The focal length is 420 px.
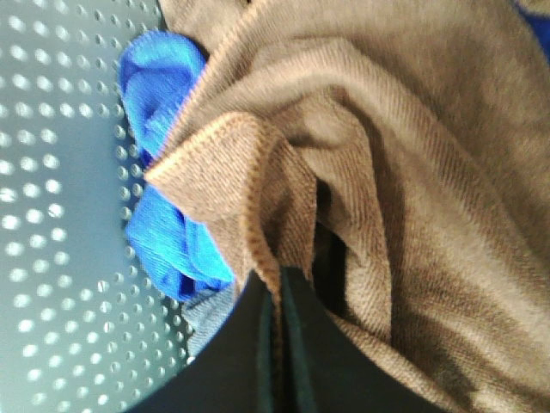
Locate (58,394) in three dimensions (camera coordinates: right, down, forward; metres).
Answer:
(-0.089, 0.086, 0.178)

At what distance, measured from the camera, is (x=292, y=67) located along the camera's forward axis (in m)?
0.148

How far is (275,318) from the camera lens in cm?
9.8

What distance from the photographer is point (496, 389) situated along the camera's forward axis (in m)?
0.149

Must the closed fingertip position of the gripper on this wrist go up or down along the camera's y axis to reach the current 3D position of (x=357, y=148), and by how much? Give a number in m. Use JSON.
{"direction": "up", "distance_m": 0.044}

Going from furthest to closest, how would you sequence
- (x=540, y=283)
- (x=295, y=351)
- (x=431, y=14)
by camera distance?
(x=431, y=14) > (x=540, y=283) > (x=295, y=351)

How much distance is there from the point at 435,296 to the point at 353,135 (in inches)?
2.75

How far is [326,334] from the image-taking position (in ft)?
0.272

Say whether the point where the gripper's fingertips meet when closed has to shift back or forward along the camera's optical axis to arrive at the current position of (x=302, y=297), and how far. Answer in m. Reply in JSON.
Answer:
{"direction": "back", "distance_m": 0.023}

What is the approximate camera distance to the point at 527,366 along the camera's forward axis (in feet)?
0.474

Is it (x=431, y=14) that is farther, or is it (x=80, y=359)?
(x=80, y=359)

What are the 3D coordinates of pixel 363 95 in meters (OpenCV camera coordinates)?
(0.030, -0.031, 0.142)

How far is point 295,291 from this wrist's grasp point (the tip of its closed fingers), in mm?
23

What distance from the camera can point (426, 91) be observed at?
159mm

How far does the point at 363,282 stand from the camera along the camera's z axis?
0.457 ft

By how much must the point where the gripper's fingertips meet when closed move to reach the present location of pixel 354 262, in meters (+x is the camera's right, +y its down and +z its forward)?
(0.027, -0.007, 0.019)

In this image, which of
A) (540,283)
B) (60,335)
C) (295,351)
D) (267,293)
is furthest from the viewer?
(60,335)

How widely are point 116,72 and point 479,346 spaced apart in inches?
7.54

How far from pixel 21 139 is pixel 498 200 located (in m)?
0.170

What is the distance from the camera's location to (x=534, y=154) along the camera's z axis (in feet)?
0.491

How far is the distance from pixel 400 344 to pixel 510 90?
103 millimetres

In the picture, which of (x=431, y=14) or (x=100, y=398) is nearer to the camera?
(x=431, y=14)

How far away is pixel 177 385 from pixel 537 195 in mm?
139

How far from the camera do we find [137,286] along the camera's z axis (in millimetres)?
221

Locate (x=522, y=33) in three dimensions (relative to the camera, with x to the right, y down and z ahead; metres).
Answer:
(0.086, -0.053, 0.147)

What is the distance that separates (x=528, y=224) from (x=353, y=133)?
7.0cm
